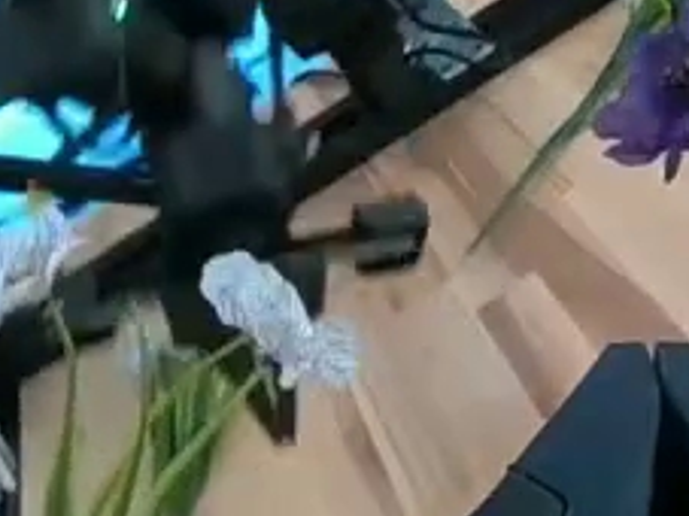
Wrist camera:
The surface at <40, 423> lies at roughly 77.8 cm from the camera.
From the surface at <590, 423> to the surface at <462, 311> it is 54.2 cm.
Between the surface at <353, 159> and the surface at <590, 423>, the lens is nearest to the surface at <590, 423>.
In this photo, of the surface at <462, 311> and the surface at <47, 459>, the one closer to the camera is the surface at <462, 311>.
